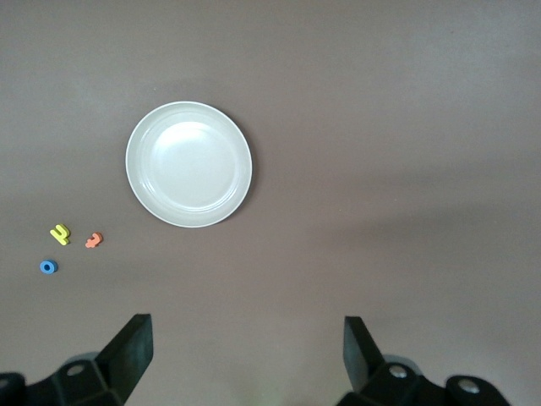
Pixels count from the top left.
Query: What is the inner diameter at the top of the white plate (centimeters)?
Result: Around 18.7 cm.
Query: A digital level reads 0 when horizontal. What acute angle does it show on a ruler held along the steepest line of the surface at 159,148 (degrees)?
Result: Around 6°.
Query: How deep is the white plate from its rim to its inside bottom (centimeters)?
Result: Around 2.1 cm.
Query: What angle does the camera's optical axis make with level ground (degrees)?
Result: Around 76°.
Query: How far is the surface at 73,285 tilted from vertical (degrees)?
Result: Around 90°.
